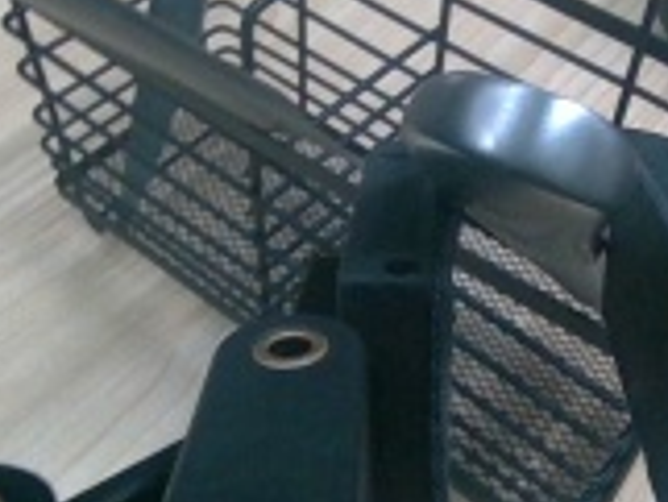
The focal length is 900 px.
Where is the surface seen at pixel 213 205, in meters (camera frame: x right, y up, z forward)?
(-0.040, 0.016, 0.320)

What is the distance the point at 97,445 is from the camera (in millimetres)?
285

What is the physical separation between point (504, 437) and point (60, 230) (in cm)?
17.2

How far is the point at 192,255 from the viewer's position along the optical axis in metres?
0.313

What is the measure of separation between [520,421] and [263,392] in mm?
229

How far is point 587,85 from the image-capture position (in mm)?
384

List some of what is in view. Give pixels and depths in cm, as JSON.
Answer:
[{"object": "spoon", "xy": [188, 72], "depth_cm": 16.0}]

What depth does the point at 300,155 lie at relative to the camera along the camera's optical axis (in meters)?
0.187

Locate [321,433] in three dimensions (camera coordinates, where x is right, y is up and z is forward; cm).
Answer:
(-0.1, -1.3, 6.4)

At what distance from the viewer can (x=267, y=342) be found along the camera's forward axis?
0.075 meters

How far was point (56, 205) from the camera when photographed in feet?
1.122

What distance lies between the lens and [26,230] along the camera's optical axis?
33.5 centimetres

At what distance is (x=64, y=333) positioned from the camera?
30.9cm

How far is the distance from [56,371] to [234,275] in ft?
0.204

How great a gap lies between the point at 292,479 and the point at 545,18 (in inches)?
15.16
